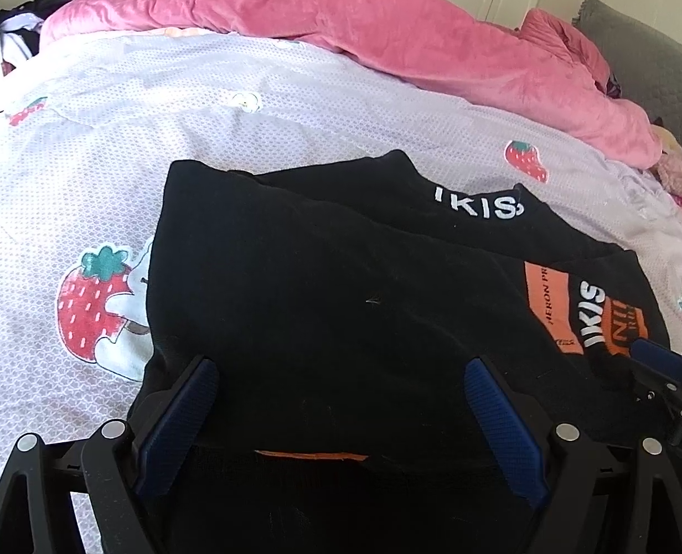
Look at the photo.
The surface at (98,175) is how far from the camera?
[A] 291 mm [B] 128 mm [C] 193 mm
[C] 193 mm
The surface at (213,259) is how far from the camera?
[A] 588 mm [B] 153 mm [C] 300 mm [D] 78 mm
[B] 153 mm
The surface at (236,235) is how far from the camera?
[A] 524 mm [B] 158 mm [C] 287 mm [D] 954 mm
[B] 158 mm
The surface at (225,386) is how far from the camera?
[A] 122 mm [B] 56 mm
[A] 122 mm
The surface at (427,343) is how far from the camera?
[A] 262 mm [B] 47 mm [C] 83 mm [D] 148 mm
[D] 148 mm
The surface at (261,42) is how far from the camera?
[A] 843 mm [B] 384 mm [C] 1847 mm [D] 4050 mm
[B] 384 mm
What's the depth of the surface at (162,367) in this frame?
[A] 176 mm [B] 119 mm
[B] 119 mm
